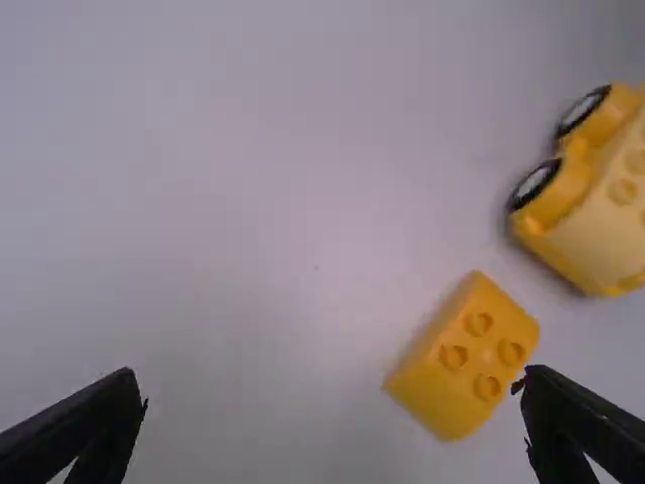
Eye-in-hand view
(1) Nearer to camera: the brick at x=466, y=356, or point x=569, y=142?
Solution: brick at x=466, y=356
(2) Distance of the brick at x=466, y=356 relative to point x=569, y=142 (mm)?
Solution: 111
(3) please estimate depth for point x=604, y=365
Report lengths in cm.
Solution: 17.4
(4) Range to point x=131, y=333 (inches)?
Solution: 5.7
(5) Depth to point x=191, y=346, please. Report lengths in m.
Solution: 0.148
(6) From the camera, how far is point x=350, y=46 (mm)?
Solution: 186
